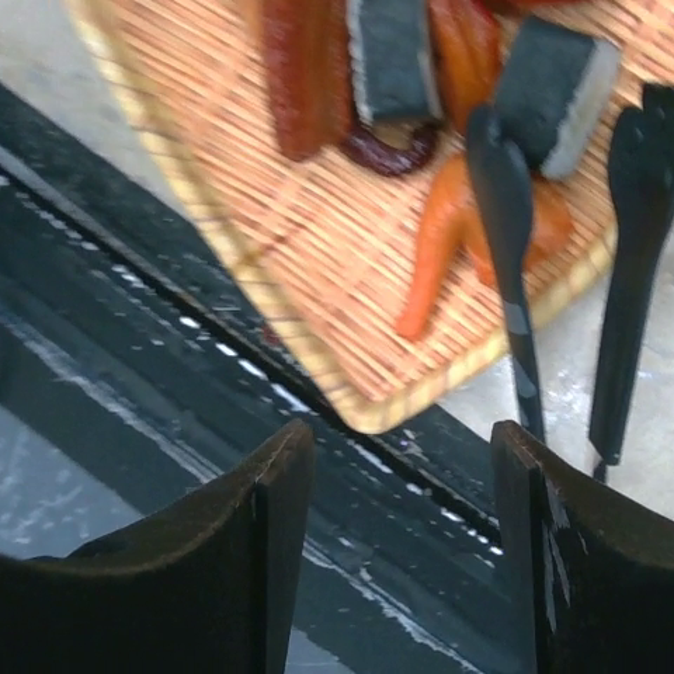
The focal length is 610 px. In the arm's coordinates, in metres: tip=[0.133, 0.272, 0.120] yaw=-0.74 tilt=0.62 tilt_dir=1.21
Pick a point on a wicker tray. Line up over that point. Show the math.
Wicker tray: pixel (305, 225)
Where the gripper would land: (457, 369)
Gap right in the image ≈ -0.061 m
Gap up in the image ≈ 0.050 m
Image right, in the arm's axes = (cos(yaw), sin(yaw)) = (cos(-0.74), sin(-0.74)) = (0.738, -0.674)
Image up, in the arm's axes = (-sin(yaw), cos(yaw)) = (0.674, 0.738)
Move = gap right · image right + gap up · image up = -0.061 · (0.738, -0.674) + 0.050 · (0.674, 0.738) = (-0.011, 0.078) m
Target = tip + move = (0.133, 0.272) + (-0.011, 0.078) = (0.122, 0.350) m
Distance to move = √((-0.011)² + 0.078²) = 0.079 m
Lined up already (within 0.02 m)? 0.079 ≥ 0.02, so no
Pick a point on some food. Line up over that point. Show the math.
Food: pixel (558, 77)
Where the gripper would land: (457, 369)
Gap right in the image ≈ 0.030 m
Gap up in the image ≈ 0.092 m
Image right, in the arm's axes = (cos(yaw), sin(yaw)) = (cos(-0.74), sin(-0.74)) = (0.738, -0.674)
Image up, in the arm's axes = (-sin(yaw), cos(yaw)) = (0.674, 0.738)
Move = gap right · image right + gap up · image up = 0.030 · (0.738, -0.674) + 0.092 · (0.674, 0.738) = (0.084, 0.048) m
Target = tip + move = (0.133, 0.272) + (0.084, 0.048) = (0.217, 0.320) m
Distance to move = √(0.084² + 0.048²) = 0.097 m
Lined up already (within 0.02 m)? 0.097 ≥ 0.02, so no
